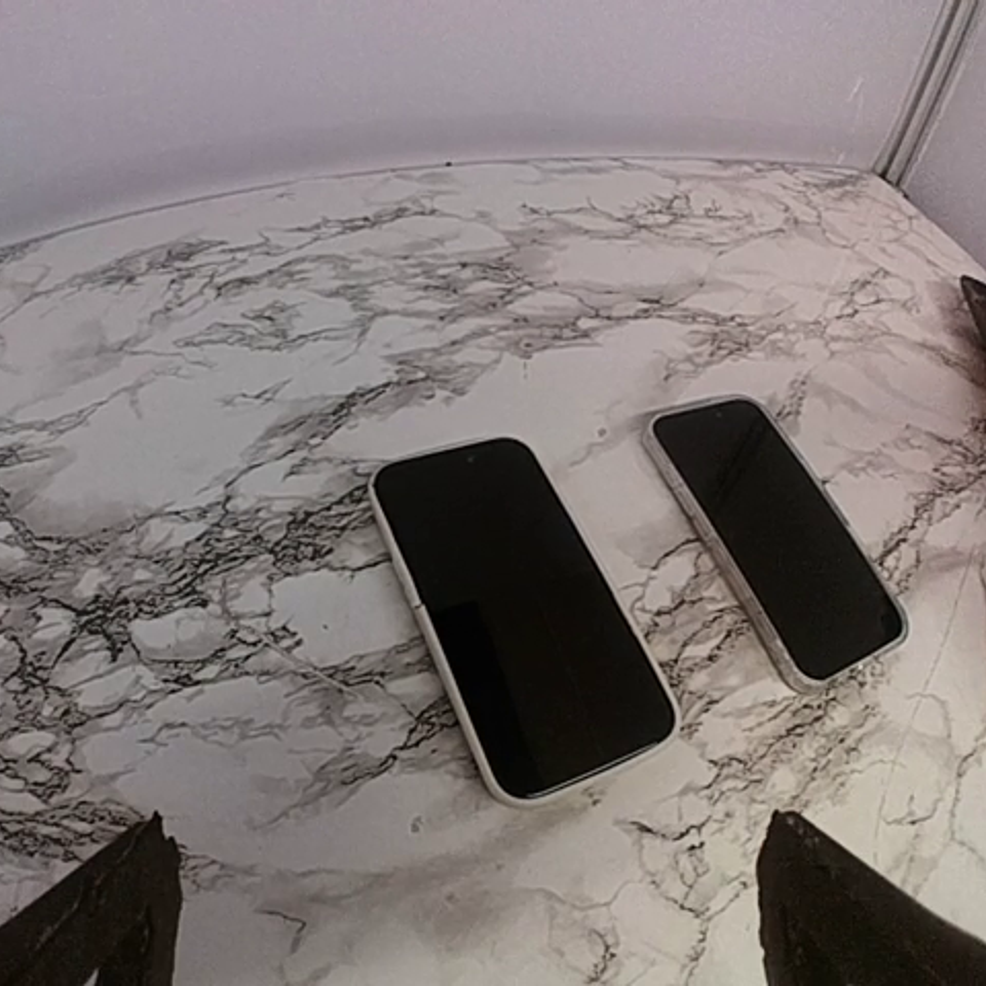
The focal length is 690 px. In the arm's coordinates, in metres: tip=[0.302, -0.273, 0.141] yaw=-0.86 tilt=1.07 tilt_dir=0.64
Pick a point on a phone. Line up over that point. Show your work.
Phone: pixel (555, 687)
Spot straight below the gripper: (426, 912)
Error right in the image ≈ 0.045 m
Error up in the image ≈ 0.077 m
Image right, in the arm's axes = (cos(yaw), sin(yaw)) = (cos(-0.86), sin(-0.86)) = (0.652, -0.758)
Image up, in the arm's axes = (-sin(yaw), cos(yaw)) = (0.758, 0.652)
Move = error right × image right + error up × image up = 0.045 × (0.652, -0.758) + 0.077 × (0.758, 0.652) = (0.088, 0.016) m
Goal = tip + move = (0.302, -0.273) + (0.088, 0.016) = (0.390, -0.257) m
Distance to move = √(0.088² + 0.016²) = 0.089 m
Lined up before moving (within 0.02 m)? 0.089 ≥ 0.02, so no
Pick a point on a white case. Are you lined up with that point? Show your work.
White case: pixel (381, 522)
Spot straight below the gripper: (426, 912)
Error right in the image ≈ -0.019 m
Error up in the image ≈ 0.146 m
Image right, in the arm's axes = (cos(yaw), sin(yaw)) = (cos(-0.86), sin(-0.86)) = (0.652, -0.758)
Image up, in the arm's axes = (-sin(yaw), cos(yaw)) = (0.758, 0.652)
Move = error right × image right + error up × image up = -0.019 × (0.652, -0.758) + 0.146 × (0.758, 0.652) = (0.098, 0.110) m
Goal = tip + move = (0.302, -0.273) + (0.098, 0.110) = (0.400, -0.163) m
Distance to move = √(0.098² + 0.110²) = 0.147 m
Lined up (within 0.02 m)? 0.147 ≥ 0.02, so no
